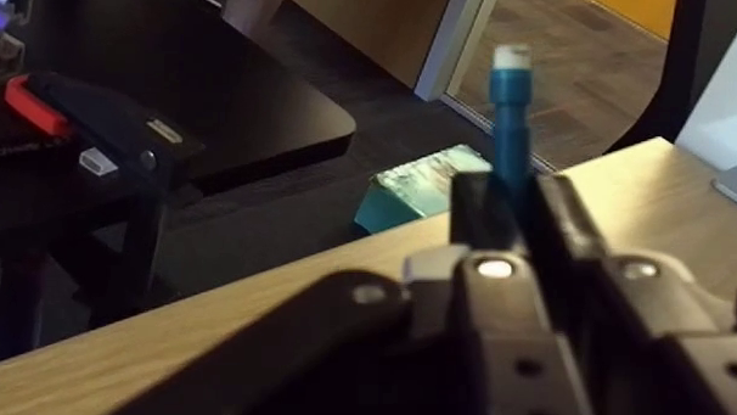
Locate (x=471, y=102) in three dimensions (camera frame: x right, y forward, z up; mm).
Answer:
(287, 2484, 294)

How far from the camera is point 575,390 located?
0.318ft

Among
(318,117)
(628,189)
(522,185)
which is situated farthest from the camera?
(628,189)

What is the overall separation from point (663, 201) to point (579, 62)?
2539mm

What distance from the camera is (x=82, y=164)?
0.39 meters

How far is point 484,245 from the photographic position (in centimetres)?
14.3

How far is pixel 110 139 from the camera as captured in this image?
0.38 m

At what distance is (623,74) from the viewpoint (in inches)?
120.83

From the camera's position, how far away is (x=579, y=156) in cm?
243.2

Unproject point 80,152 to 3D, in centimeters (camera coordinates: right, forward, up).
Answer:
(-13.0, 40.0, 2.5)

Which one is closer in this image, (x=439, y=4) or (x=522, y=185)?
(x=522, y=185)

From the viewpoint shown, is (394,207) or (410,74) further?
(410,74)

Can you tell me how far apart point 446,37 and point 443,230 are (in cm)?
191.8

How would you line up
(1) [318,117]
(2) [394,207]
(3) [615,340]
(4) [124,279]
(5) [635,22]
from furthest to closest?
(5) [635,22], (2) [394,207], (1) [318,117], (4) [124,279], (3) [615,340]

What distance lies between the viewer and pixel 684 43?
1.00 m

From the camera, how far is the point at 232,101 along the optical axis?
487mm

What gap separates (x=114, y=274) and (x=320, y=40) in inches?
84.43

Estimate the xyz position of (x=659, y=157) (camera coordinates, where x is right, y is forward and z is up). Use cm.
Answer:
(20.9, 64.3, 3.6)

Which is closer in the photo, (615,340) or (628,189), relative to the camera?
(615,340)

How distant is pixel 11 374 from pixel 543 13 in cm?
323.3

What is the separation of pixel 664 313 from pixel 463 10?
2.23m

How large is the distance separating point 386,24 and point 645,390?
2.39 meters

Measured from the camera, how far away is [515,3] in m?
3.34
